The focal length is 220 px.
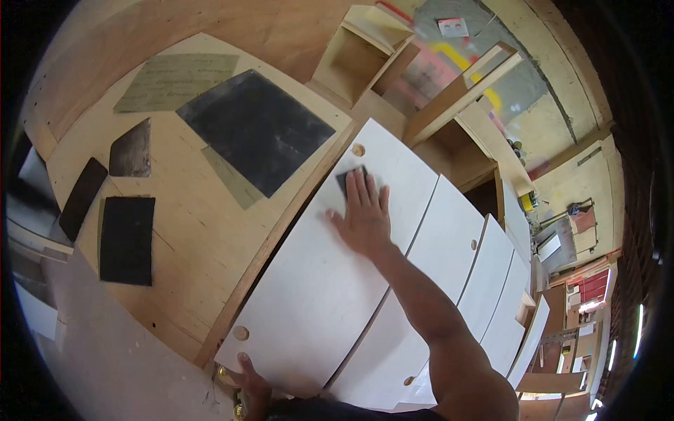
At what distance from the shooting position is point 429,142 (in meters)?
2.351

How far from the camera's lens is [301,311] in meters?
0.366

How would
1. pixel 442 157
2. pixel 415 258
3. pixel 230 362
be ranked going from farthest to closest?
1. pixel 442 157
2. pixel 415 258
3. pixel 230 362

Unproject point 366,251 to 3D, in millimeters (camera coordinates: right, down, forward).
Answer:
(53, 82, 394)

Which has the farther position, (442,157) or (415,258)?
(442,157)

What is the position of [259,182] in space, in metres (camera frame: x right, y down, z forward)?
(-0.133, -0.043, 0.344)

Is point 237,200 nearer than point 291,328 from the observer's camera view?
Yes

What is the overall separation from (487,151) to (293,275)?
1911 millimetres

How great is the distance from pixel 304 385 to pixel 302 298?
0.216 m

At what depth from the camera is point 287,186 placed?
364mm

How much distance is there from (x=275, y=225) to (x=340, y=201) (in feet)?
0.503

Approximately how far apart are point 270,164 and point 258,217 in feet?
0.330

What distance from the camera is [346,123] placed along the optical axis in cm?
48.3

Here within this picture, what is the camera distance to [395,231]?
472mm

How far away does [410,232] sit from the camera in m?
0.487

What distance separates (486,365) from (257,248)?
398 mm

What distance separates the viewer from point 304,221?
1.341 ft

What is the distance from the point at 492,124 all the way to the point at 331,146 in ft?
5.584

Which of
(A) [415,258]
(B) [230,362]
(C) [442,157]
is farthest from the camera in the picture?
(C) [442,157]

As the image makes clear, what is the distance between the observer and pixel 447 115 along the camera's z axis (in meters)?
1.535

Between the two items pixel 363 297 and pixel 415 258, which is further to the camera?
pixel 415 258

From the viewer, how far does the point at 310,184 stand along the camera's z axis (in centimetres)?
38.9

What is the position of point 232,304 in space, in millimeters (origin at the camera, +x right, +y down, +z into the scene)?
(-151, 140, 261)
